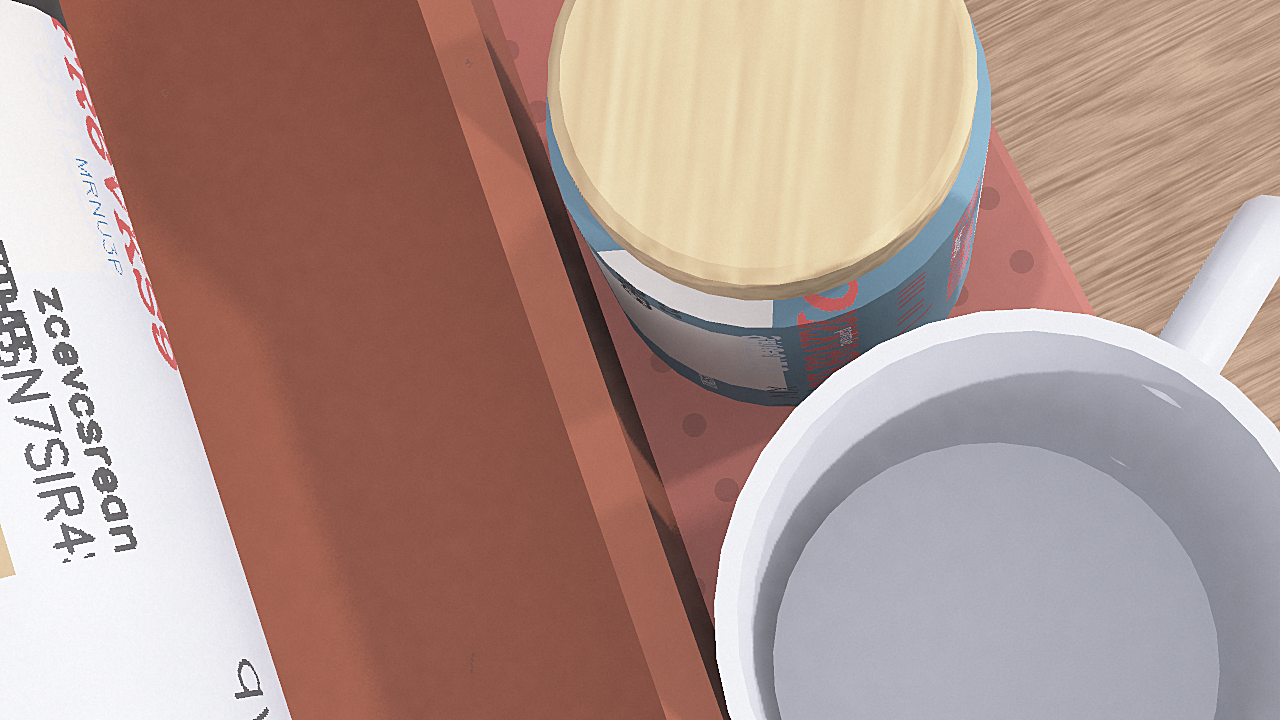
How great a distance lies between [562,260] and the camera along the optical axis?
14.84 inches

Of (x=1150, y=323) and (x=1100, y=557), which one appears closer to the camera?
(x=1100, y=557)

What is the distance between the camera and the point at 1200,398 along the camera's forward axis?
0.334 meters

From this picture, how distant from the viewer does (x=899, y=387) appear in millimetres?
356

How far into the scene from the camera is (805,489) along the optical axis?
37.8 cm

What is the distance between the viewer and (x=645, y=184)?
1.149ft

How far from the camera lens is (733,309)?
0.364m

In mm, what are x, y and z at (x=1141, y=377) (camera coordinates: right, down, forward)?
(69, 2, 344)

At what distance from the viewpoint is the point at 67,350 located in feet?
1.093

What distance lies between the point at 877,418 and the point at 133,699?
11.9 centimetres

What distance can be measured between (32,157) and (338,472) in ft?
0.391

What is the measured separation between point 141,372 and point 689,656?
0.291 feet

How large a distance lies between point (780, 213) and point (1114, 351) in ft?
0.163

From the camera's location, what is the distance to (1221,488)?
1.207ft

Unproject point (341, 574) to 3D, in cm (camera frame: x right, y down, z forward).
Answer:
(-5.3, 3.8, 44.4)

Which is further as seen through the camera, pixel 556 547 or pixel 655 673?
pixel 556 547

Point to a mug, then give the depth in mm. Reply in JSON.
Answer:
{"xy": [1020, 522], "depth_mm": 433}

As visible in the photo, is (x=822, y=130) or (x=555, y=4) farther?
(x=555, y=4)
